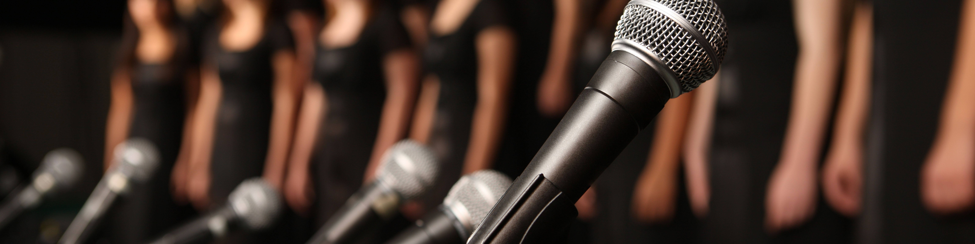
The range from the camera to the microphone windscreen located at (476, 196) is 25.7 in.
